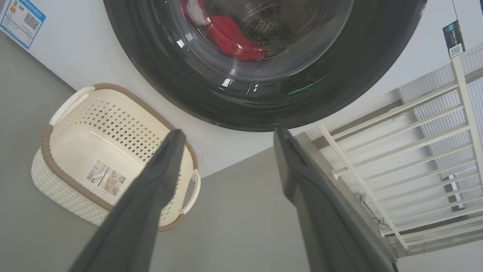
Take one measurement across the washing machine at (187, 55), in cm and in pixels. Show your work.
Physical span ≈ 80.5 cm
Endpoints: (31, 55), (454, 55)
Apparent span = 454 − 31 = 423 px
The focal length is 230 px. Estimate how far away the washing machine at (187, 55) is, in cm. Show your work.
Distance = focal length × physical span / apparent span = 230 × 80.5 / 423 = 43.8 cm
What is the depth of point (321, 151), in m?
1.723
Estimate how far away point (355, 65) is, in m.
0.395
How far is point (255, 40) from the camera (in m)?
0.504
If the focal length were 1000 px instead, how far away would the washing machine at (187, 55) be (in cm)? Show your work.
Distance = focal length × physical span / apparent span = 1000 × 80.5 / 423 = 190.3 cm
